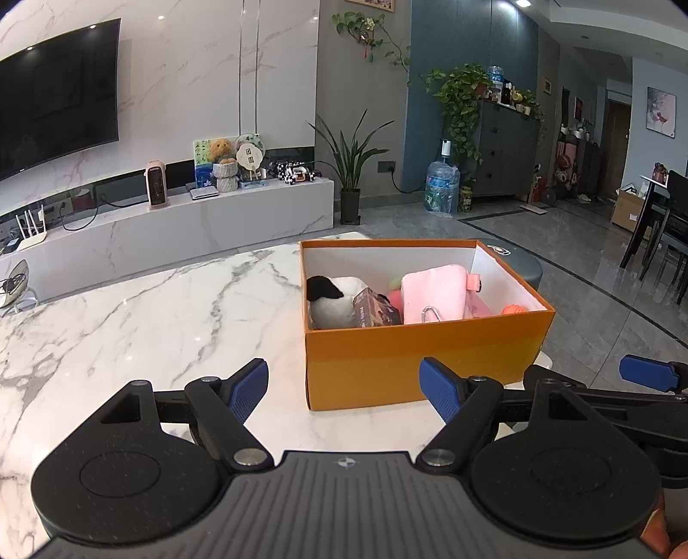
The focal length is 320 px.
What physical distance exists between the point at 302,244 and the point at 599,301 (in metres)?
1.707

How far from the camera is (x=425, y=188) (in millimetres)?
2620

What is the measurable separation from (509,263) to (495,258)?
1.035ft

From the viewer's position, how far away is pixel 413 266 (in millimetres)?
510

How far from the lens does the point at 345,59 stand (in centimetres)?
175.5

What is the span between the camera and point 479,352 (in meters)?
0.334

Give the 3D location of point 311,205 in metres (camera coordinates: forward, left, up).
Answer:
(1.841, 0.205, 0.486)

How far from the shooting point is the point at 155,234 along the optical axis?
4.617ft

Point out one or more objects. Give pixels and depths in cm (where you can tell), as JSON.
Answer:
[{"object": "orange cardboard box", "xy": [418, 355]}, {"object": "TV cabinet", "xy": [194, 224], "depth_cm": 150.9}, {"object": "small brown carton", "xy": [374, 310], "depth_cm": 35.0}, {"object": "pink pouch", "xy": [434, 297], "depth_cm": 37.7}, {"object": "orange ball", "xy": [512, 310]}, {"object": "white marble table", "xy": [151, 314], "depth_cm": 48.4}]

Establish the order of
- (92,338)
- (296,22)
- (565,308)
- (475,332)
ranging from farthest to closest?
1. (296,22)
2. (565,308)
3. (92,338)
4. (475,332)

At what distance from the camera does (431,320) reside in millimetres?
360

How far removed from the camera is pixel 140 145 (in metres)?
1.362

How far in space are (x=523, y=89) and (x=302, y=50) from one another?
271.7 cm

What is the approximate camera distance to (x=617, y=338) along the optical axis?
1071mm

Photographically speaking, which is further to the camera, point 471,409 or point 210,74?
point 210,74

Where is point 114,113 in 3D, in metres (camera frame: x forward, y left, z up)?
(1.117, 1.168, 0.877)

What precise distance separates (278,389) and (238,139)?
1677mm

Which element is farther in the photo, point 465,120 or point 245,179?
point 465,120
